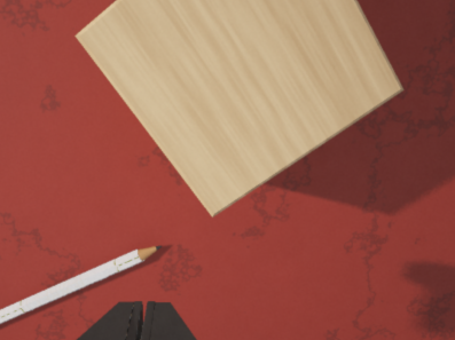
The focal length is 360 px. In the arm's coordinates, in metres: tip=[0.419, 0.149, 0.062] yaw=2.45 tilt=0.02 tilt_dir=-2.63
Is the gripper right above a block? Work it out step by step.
Block: at (240, 72)
Where the gripper would land: (163, 204)
Offset right in the image ≈ 0.024 m
Offset up in the image ≈ 0.060 m
Image right, in the arm's axes = (cos(yaw), sin(yaw)) = (cos(2.45), sin(2.45)) = (-0.770, 0.638)
Image up, in the arm's axes = (-sin(yaw), cos(yaw)) = (-0.638, -0.770)
Move = offset right * image right + offset up * image up = 0.024 * (-0.770, 0.638) + 0.060 * (-0.638, -0.770) = (-0.057, -0.031) m
New position = tip + move = (0.419, 0.149) + (-0.057, -0.031) = (0.362, 0.118) m
Distance to move = sqrt((-0.057)^2 + (-0.031)^2) = 0.065 m
Lined up (within 0.02 m)? 0.065 >= 0.02, so no
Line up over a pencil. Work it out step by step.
Pencil: at (61, 290)
Where the gripper would land: (163, 204)
Offset right in the image ≈ -0.051 m
Offset up in the image ≈ -0.044 m
Image right, in the arm's axes = (cos(yaw), sin(yaw)) = (cos(2.45), sin(2.45)) = (-0.770, 0.638)
Image up, in the arm's axes = (-sin(yaw), cos(yaw)) = (-0.638, -0.770)
Move = offset right * image right + offset up * image up = -0.051 * (-0.770, 0.638) + (-0.044) * (-0.638, -0.770) = (0.067, 0.001) m
New position = tip + move = (0.419, 0.149) + (0.067, 0.001) = (0.486, 0.150) m
Distance to move = sqrt(0.067^2 + 0.001^2) = 0.067 m
Lined up already (within 0.02 m)? 0.067 >= 0.02, so no
